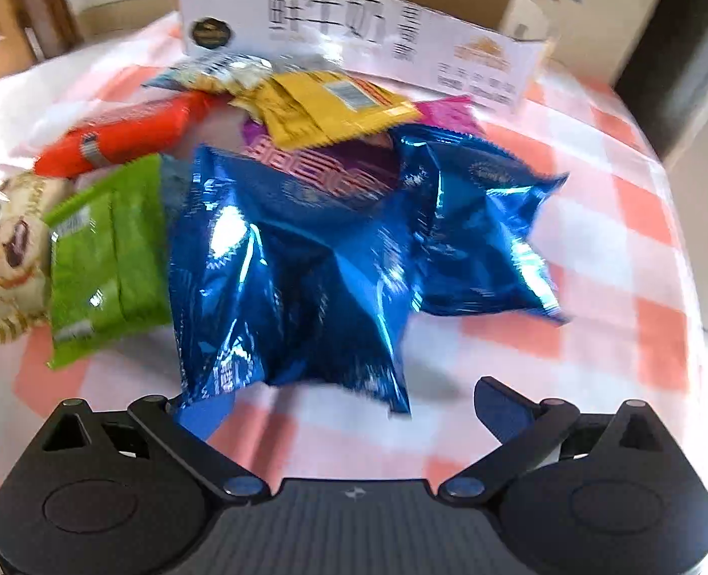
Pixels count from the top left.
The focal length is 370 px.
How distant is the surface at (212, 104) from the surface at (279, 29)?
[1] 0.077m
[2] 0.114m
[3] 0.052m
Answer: [1] 0.077m
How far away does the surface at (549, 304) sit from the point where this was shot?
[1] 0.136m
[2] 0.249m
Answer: [1] 0.136m
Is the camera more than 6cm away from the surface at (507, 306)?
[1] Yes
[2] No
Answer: [1] Yes
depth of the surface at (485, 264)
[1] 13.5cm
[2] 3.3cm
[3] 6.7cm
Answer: [1] 13.5cm
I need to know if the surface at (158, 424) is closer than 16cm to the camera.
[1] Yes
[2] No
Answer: [1] Yes
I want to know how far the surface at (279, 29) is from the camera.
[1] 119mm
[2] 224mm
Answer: [2] 224mm
